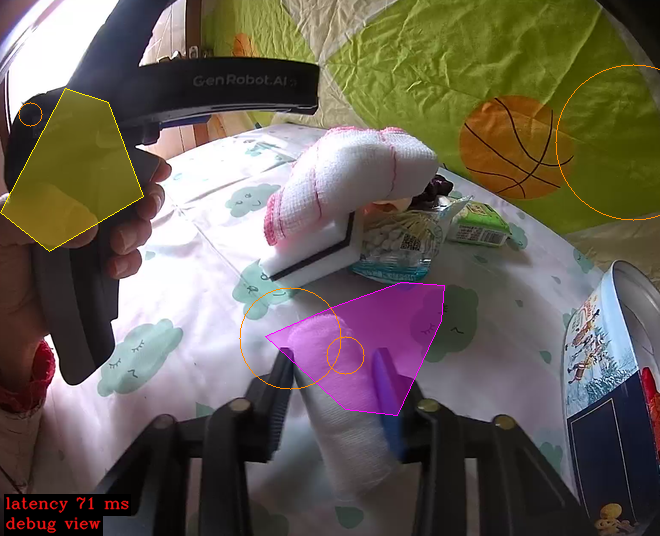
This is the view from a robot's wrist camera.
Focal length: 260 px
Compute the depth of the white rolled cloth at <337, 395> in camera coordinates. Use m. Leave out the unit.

0.095

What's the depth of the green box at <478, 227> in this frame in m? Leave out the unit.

0.206

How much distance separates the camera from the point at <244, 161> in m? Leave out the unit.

0.333

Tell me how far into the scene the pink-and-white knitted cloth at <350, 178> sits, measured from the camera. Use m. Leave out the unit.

0.130

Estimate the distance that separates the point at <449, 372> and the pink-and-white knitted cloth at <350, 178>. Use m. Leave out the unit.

0.120

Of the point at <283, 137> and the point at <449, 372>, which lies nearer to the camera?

point at <449, 372>

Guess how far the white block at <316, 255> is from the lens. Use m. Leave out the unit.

0.145

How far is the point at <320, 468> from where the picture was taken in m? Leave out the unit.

0.093

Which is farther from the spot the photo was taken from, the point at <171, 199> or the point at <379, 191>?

point at <171, 199>

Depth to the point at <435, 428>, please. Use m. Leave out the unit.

0.061

